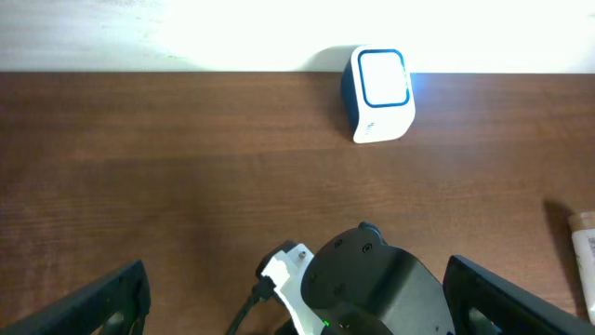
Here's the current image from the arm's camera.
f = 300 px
> Pushing the white barcode scanner in a straight line until it touches the white tube: which way does the white barcode scanner travel in the camera's view, left or right?
right
> If the image is turned a quarter turn counterclockwise, does the white tube end up lower or higher than the white barcode scanner?
higher
> Cropping slivers off the image's upper edge, which object is lost sooner, the white barcode scanner or the white tube?
the white barcode scanner
> If y coordinates were measured upward from the bottom edge of the photo, which of the white tube or the white barcode scanner would have the larger y?
the white barcode scanner
